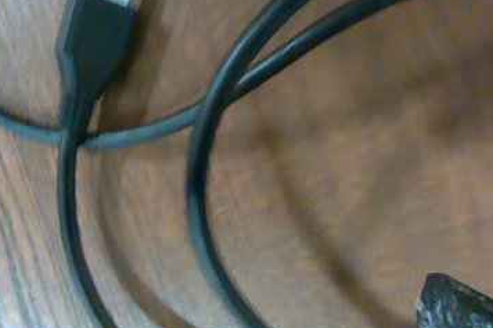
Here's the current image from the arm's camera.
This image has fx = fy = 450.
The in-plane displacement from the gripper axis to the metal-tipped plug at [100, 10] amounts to 3 centimetres to the left and 5 centimetres up.
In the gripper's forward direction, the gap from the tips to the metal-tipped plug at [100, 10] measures 6 centimetres.
